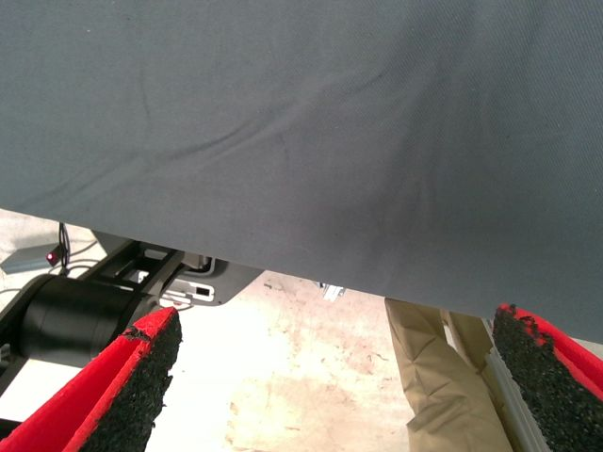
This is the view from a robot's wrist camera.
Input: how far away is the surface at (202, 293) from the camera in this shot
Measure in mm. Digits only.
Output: 1074
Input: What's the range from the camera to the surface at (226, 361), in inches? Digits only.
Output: 71.1
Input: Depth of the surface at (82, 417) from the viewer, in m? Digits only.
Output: 0.061
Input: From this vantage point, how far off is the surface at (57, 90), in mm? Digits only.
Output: 195
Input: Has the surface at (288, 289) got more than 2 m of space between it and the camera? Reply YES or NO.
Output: NO.
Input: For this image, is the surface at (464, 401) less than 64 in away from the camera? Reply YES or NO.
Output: YES.
